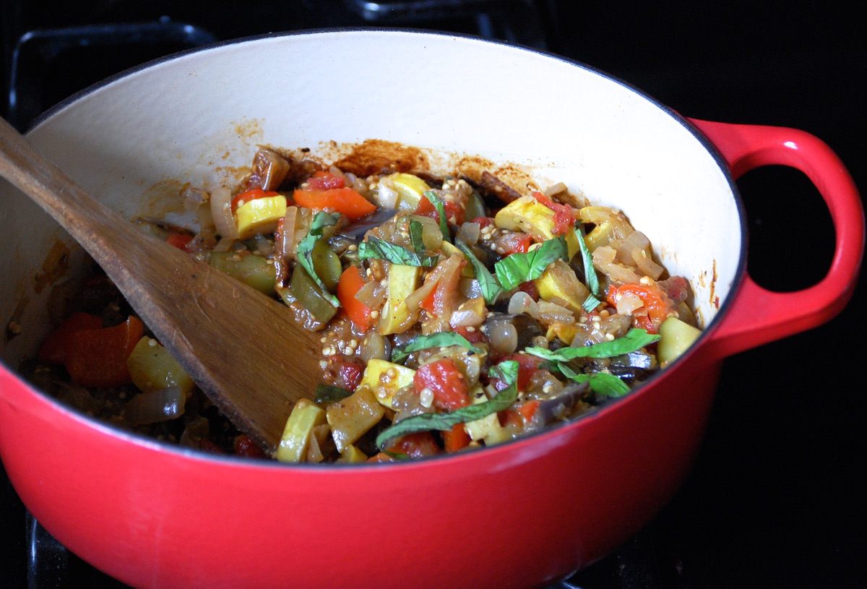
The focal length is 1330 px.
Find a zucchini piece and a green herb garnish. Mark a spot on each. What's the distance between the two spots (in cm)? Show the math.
Zucchini piece: pixel (398, 297), depth ≈ 52.5 cm
Green herb garnish: pixel (458, 414), depth ≈ 45.6 cm
Offset across the image ≈ 4.6 cm
Depth offset = 52.5 - 45.6 = 6.9 cm
Distance = √(offset across the image² + depth offset²) = √(4.6² + 6.9²) = 8.3 cm
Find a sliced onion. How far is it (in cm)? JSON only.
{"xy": [155, 406], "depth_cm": 50.2}
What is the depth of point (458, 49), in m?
0.535
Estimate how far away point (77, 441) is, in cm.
39.7
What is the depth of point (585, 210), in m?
0.552
